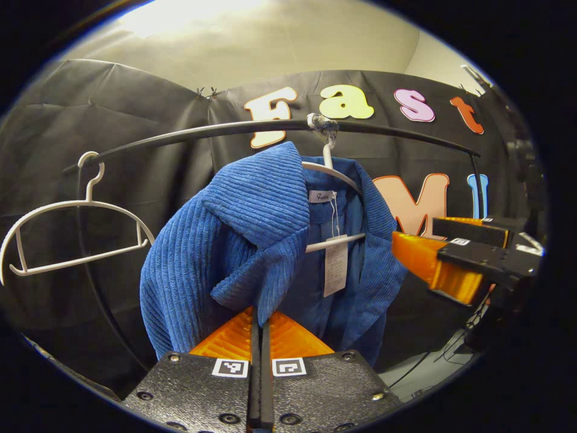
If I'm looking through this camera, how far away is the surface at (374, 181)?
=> About 59.1 cm
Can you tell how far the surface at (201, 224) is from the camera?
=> About 10.6 cm
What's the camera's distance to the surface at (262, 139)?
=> About 74.1 cm
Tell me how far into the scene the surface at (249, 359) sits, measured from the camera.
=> About 6.5 cm
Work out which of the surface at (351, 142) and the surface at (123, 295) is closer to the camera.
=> The surface at (123, 295)
